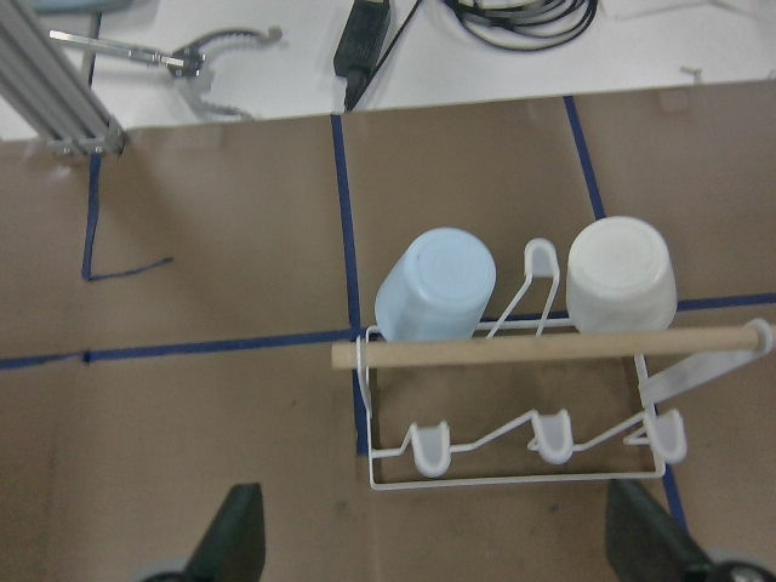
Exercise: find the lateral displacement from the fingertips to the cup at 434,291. Right 14 mm.
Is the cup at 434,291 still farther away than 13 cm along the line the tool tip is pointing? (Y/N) Y.
